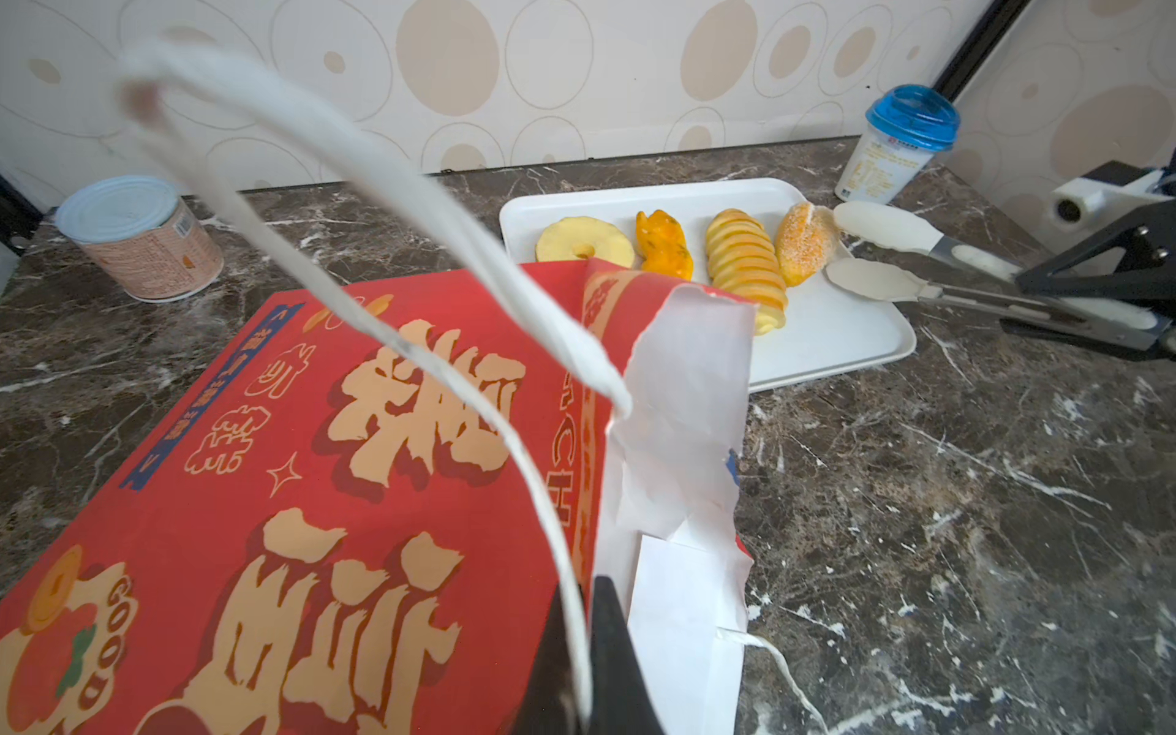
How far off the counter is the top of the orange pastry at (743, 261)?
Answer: about 4.2 centimetres
